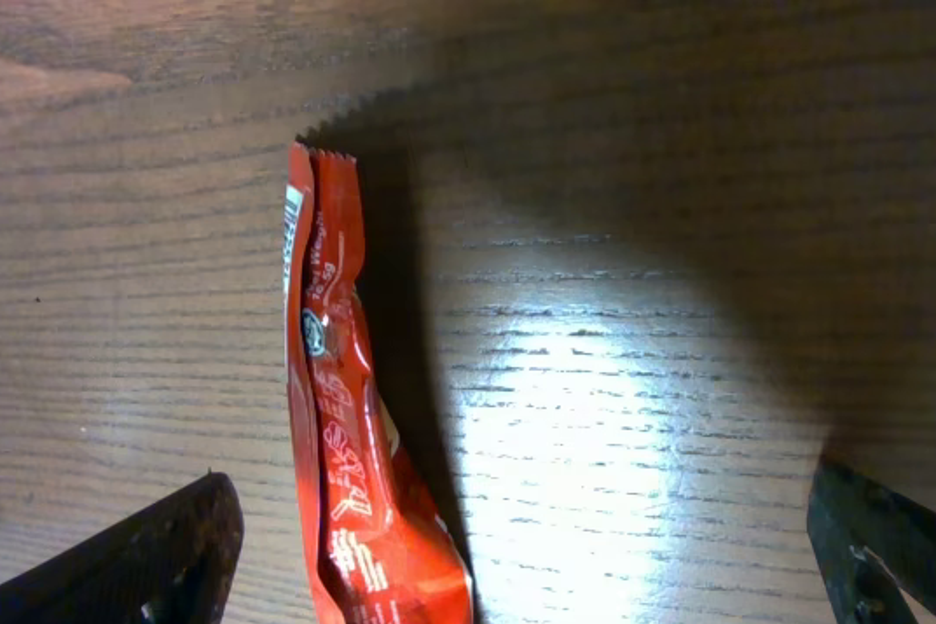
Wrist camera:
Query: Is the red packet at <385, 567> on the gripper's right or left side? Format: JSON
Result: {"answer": "left"}
